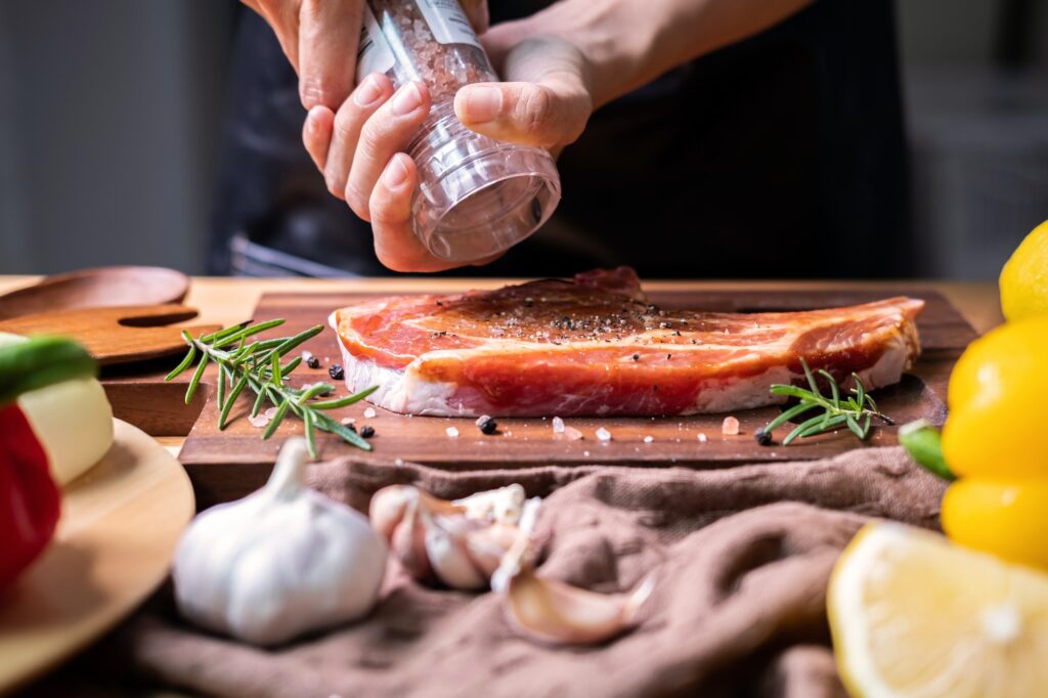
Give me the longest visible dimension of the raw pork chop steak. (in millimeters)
213

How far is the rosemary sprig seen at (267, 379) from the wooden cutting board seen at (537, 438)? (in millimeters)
109

